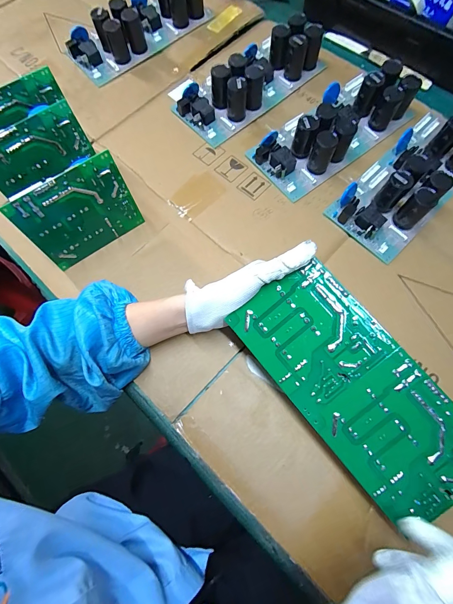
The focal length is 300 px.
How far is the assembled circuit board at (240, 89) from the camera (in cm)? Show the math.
Opposite edges: (185, 123), (323, 30)
True size: about 26.7 cm
Size in pixels = sqrt((323 - 185)^2 + (123 - 30)^2) = 166 px
Depth = focal length * true size / size in pixels = 300 * 26.7 / 166 = 48.3 cm
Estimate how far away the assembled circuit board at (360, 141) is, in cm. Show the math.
Opposite edges: (285, 196), (408, 110)
True size: about 22.0 cm
Size in pixels = sqrt((408 - 285)^2 + (196 - 110)^2) = 150 px
Depth = focal length * true size / size in pixels = 300 * 22.0 / 150 = 44.0 cm
